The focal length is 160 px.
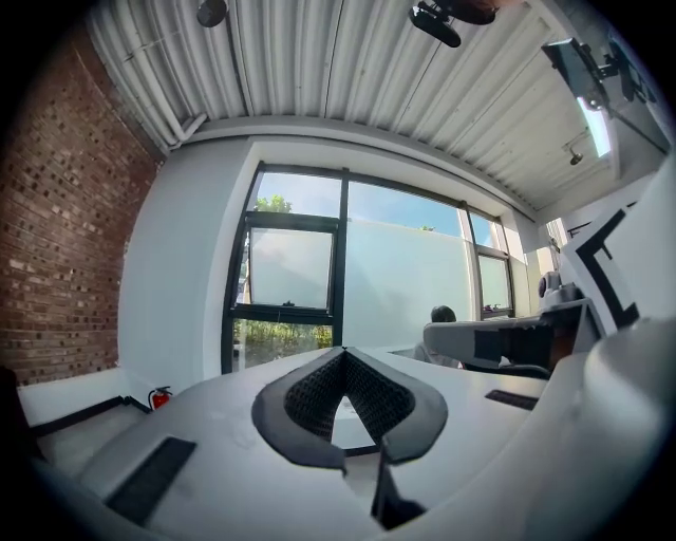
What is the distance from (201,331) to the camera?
0.811m

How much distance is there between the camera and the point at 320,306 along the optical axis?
1.620m

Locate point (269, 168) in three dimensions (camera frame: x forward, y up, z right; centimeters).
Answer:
(149.6, 111.1, -78.5)

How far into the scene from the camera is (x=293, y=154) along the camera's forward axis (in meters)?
1.388

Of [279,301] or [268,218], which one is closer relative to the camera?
[268,218]

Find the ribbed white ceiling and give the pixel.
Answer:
[348, 85]

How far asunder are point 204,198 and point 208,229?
322mm

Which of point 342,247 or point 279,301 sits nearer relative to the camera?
point 342,247

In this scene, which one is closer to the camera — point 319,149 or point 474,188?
point 319,149

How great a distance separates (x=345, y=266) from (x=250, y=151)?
1411 millimetres

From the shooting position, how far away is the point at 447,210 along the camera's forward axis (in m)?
1.835

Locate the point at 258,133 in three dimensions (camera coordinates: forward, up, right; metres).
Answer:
(1.175, 1.334, -0.814)

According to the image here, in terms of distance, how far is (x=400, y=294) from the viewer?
57.73 inches

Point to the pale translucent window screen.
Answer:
[292, 266]

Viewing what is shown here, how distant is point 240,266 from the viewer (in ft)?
4.043

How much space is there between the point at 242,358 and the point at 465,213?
3097 millimetres

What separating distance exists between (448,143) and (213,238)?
2503mm

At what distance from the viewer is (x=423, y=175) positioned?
5.104ft

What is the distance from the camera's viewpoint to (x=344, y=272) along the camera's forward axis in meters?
1.314

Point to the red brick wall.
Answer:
(53,264)
